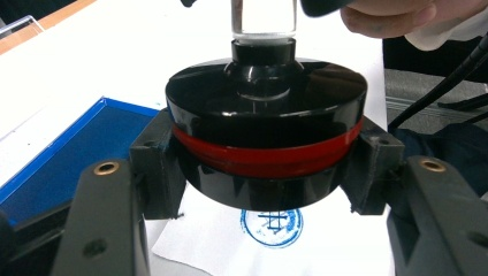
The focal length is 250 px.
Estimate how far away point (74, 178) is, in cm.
18.9
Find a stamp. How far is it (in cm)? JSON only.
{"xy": [273, 227], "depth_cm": 17.2}
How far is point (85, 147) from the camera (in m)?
0.208
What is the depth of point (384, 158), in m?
0.074
